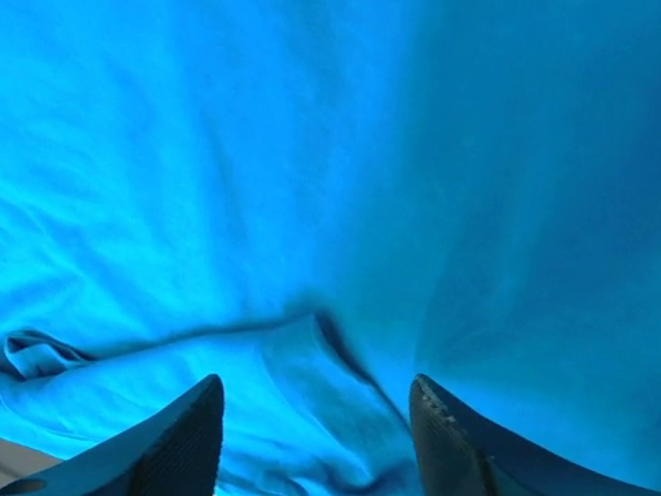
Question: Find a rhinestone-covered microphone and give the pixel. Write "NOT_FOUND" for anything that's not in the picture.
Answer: NOT_FOUND

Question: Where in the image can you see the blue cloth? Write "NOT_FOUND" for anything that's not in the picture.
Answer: [328, 403]

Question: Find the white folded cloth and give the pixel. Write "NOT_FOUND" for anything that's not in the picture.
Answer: NOT_FOUND

